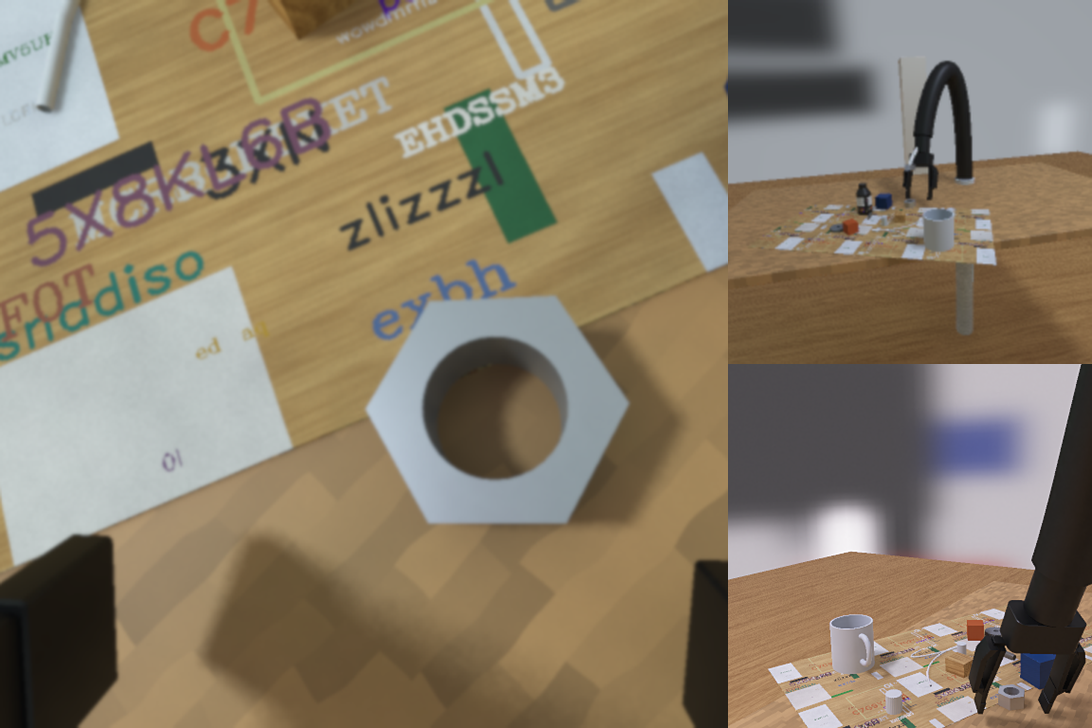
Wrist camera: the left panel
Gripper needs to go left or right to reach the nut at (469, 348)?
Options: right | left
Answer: right
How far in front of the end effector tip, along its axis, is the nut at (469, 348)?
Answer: 0.016 m
